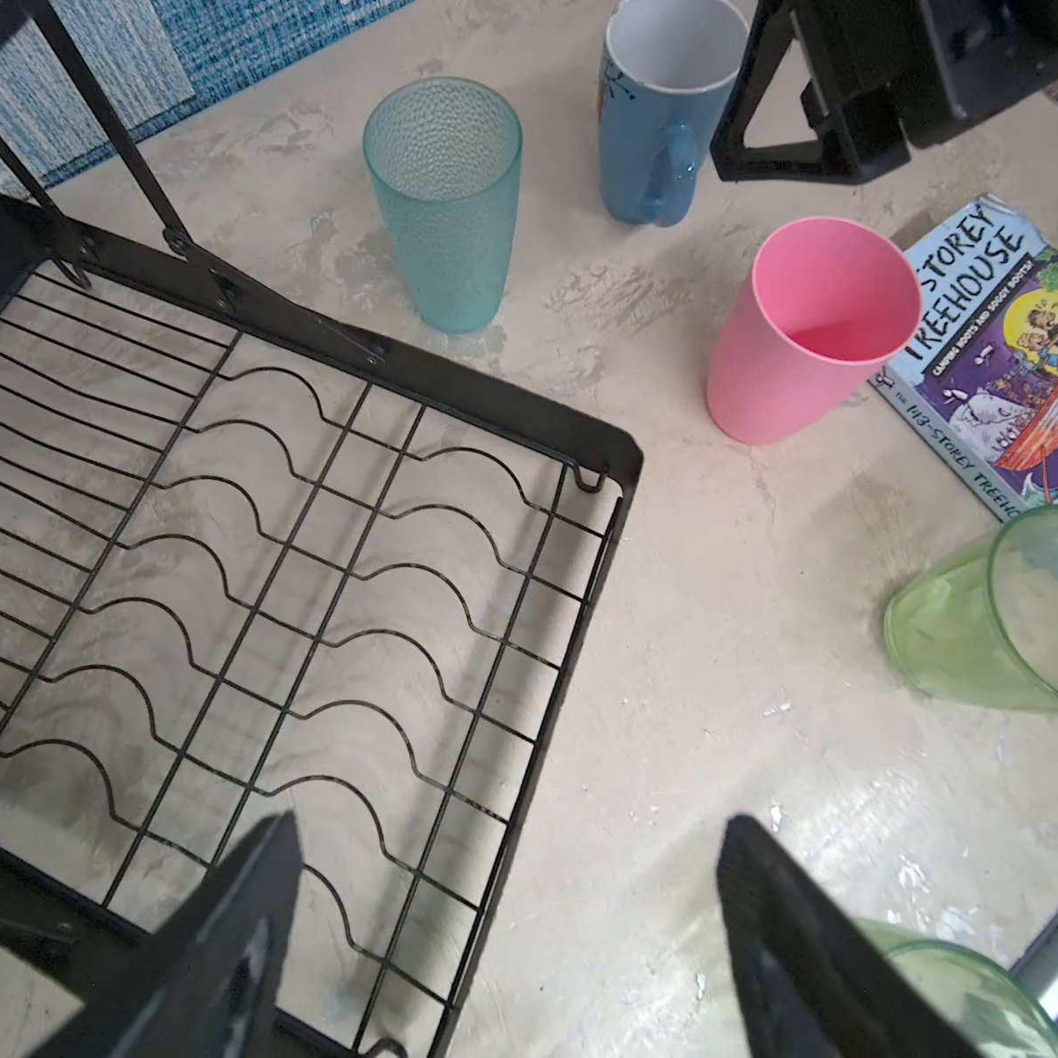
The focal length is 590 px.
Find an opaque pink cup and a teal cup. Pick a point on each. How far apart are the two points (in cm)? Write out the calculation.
Opaque pink cup: at (824, 317), depth ≈ 32.9 cm
Teal cup: at (443, 134), depth ≈ 31.8 cm
Offset in the image plane ≈ 22.9 cm
Depth offset = 32.9 − 31.8 = 1.1 cm
Straight-line distance = √(offset in the image plane² + depth offset²) = √(22.9² + 1.1²) = 22.9 cm
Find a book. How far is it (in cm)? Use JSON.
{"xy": [1030, 387], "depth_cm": 34.6}
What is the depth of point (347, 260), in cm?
39.7
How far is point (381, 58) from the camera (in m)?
0.459
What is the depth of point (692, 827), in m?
0.298
